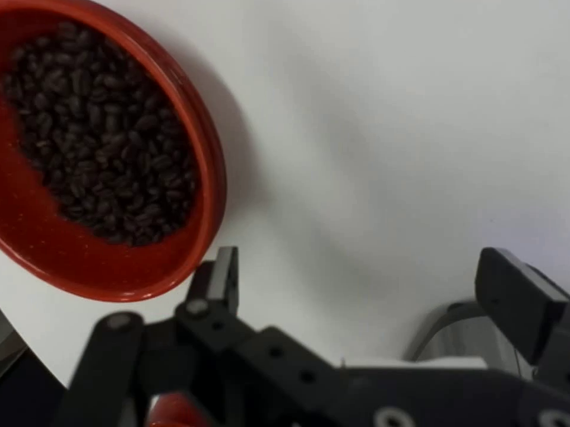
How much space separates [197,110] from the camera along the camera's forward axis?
0.20 m

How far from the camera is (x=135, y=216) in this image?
0.872ft

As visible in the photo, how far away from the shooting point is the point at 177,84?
0.19m

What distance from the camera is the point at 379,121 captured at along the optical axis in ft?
0.79

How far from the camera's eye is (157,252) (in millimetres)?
273

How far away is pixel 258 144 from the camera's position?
0.867ft

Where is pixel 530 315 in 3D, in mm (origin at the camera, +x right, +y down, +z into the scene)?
(73, 30, 131)

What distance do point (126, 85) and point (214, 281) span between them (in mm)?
142

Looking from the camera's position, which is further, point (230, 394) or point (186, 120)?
point (186, 120)

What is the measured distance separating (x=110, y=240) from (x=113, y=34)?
14.4 cm

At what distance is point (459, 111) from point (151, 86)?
160 mm

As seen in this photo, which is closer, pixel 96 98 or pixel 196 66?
pixel 96 98

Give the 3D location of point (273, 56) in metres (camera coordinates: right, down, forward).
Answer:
(-0.006, -0.085, 0.236)

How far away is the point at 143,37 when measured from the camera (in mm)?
188

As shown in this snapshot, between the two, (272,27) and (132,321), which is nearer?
(132,321)

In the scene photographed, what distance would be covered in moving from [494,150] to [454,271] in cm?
8.1

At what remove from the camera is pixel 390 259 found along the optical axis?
0.918 ft

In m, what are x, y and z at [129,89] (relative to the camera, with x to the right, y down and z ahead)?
(-0.081, -0.065, 0.226)

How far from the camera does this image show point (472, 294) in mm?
278

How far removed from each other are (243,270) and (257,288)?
1.8cm

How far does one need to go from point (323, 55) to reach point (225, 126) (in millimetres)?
72

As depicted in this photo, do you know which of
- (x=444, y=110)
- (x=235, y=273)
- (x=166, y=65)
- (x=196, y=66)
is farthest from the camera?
(x=196, y=66)

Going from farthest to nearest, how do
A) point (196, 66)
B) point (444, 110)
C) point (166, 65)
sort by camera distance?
point (196, 66), point (444, 110), point (166, 65)
